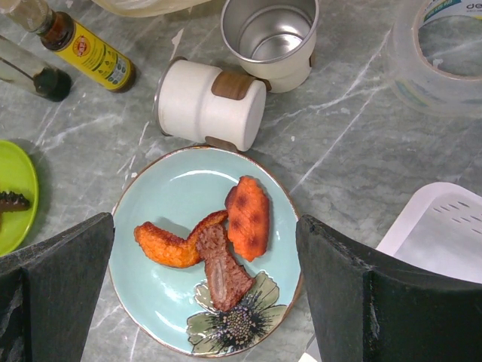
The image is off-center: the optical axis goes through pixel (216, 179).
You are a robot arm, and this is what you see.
Could you work out the 3D offset from the gripper's fingertips to the small bottle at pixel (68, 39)? Three numbers please, in cm, along the camera axes: x right, y up, z backward. -> (-12.8, 14.4, -14.2)
Taking the point where the gripper's fingers meet when closed as the origin, give the x, y, z location of the tape roll in cm along the camera axes, x right, y up, z backward. -> (18.0, 8.5, -10.0)
